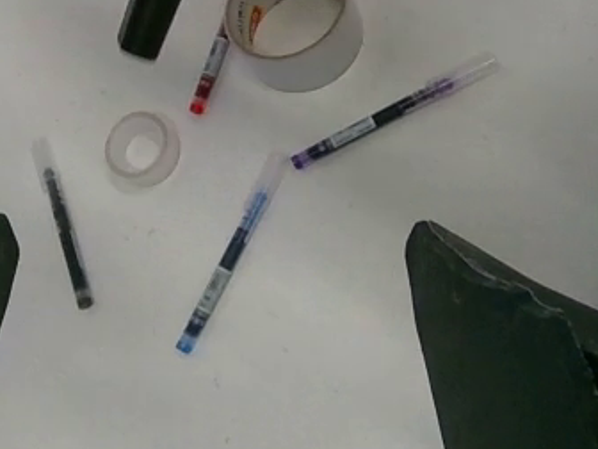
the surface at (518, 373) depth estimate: 0.099 m.
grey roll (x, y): (292, 20)
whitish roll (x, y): (145, 150)
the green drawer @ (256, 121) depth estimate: Not in frame.
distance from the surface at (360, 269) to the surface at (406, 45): 0.152 m.
